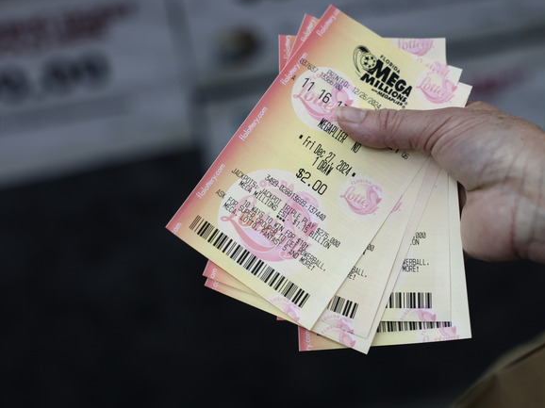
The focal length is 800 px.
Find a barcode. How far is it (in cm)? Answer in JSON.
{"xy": [249, 261], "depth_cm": 36.5}
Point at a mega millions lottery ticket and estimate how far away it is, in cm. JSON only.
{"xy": [307, 196], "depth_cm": 36.9}
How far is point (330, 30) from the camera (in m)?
0.377
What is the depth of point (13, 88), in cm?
50.1
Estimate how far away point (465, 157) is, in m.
0.370
